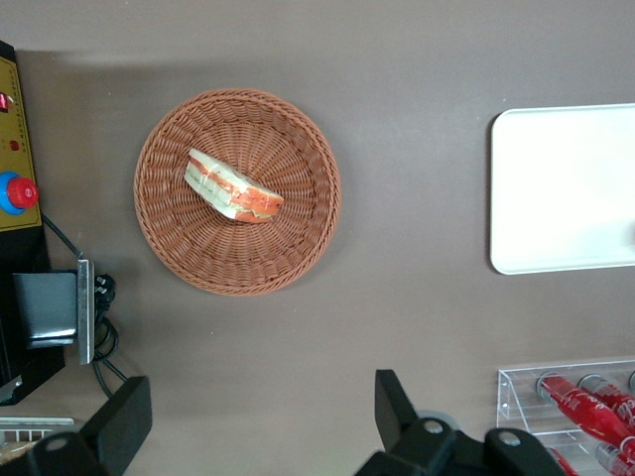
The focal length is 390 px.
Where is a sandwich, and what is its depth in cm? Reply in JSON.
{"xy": [232, 187], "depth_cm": 48.1}
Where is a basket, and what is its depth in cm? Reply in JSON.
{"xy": [238, 273], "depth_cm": 59.1}
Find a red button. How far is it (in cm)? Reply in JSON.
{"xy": [18, 192], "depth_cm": 50.7}
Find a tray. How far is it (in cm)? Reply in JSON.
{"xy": [566, 213], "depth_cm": 63.2}
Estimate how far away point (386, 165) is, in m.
0.608
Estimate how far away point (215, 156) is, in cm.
57.3
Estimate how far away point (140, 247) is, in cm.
60.4
